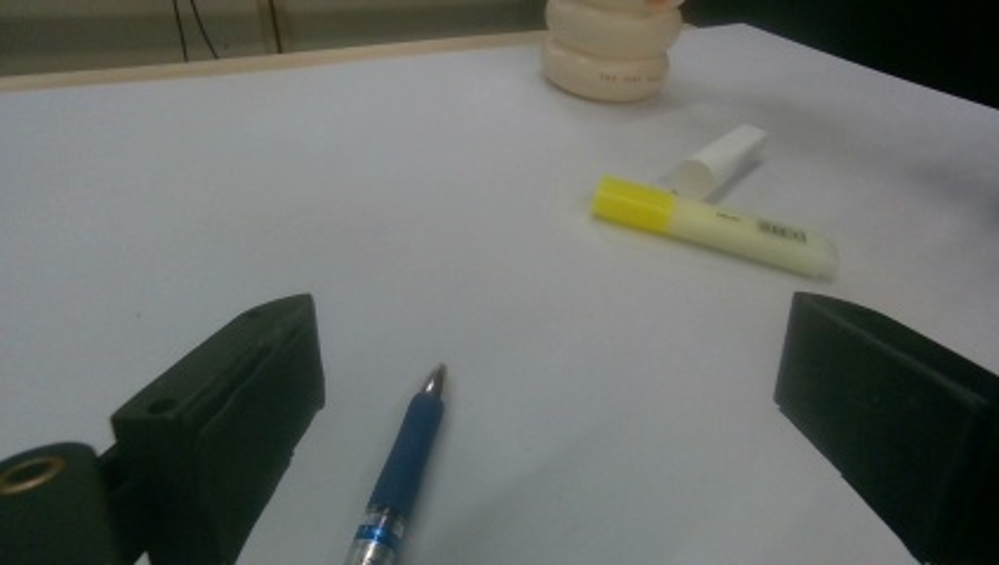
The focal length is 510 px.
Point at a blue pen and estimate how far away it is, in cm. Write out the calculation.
Location: (406, 462)
Edges: (386, 461), (422, 473)
Apparent size = sqrt((422 - 386)^2 + (473 - 461)^2) = 38 px
Physical size ≈ 1.1 cm
Depth = focal length * physical size / apparent size = 510 * 1.1 / 38 = 14.8 cm
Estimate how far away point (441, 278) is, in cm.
22.5
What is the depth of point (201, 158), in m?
0.28
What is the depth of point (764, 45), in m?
0.55
